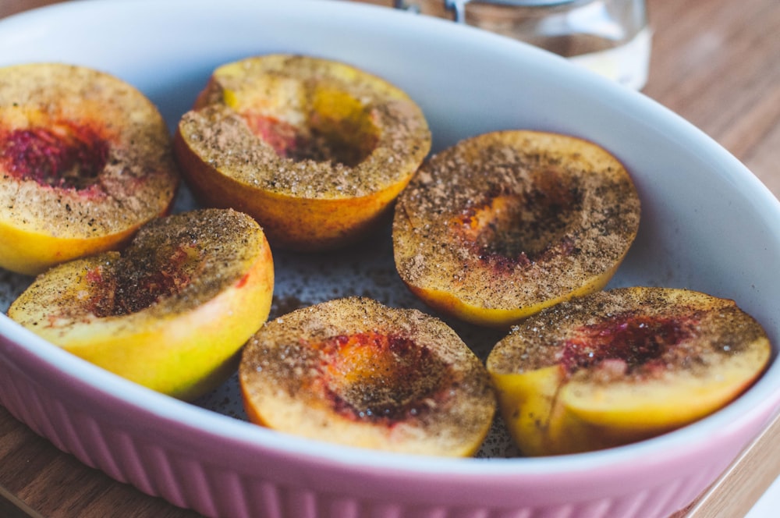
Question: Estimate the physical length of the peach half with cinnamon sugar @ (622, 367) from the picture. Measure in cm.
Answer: about 7.0 centimetres

